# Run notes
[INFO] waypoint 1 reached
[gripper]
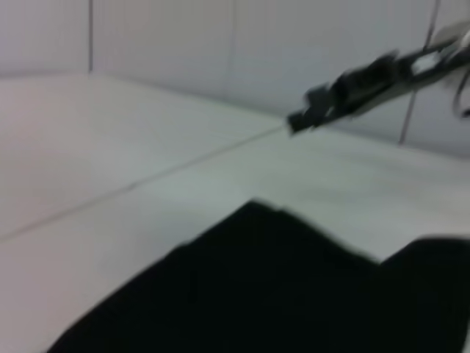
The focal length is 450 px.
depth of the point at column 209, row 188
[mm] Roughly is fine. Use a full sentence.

From where the picture was taken, the point at column 209, row 188 is about 540 millimeters away.

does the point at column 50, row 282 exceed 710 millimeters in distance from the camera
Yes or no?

no

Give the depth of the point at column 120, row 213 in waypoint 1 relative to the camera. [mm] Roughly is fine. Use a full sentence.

Along the camera's viewing axis, the point at column 120, row 213 in waypoint 1 is 458 millimeters out.

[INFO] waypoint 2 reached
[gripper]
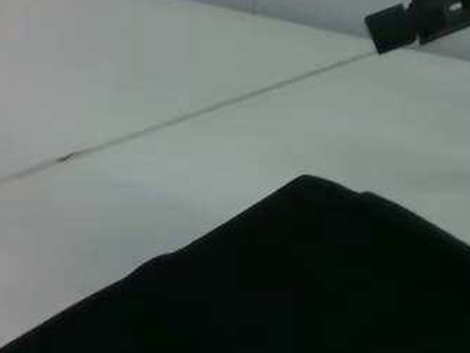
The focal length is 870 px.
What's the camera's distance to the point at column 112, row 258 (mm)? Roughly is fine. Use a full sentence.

The point at column 112, row 258 is at a depth of 401 millimeters.

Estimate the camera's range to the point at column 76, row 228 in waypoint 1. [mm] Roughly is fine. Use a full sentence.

The point at column 76, row 228 in waypoint 1 appears at a camera distance of 423 millimeters.

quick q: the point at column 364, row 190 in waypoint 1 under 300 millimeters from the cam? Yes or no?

no

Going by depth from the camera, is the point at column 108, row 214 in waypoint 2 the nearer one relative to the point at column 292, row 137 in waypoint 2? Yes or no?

yes

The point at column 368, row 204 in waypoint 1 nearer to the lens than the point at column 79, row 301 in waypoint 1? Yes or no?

no

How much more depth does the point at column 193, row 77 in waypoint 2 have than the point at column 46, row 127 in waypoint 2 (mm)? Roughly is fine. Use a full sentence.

From the camera, the point at column 193, row 77 in waypoint 2 is more distant than the point at column 46, row 127 in waypoint 2 by 140 millimeters.

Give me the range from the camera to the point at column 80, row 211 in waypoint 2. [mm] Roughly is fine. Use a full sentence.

The camera sees the point at column 80, row 211 in waypoint 2 at a depth of 444 millimeters.

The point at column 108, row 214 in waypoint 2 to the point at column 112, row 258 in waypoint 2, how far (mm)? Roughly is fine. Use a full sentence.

The estimated distance from the point at column 112, row 258 in waypoint 2 to the point at column 108, row 214 in waypoint 2 is 49 millimeters.

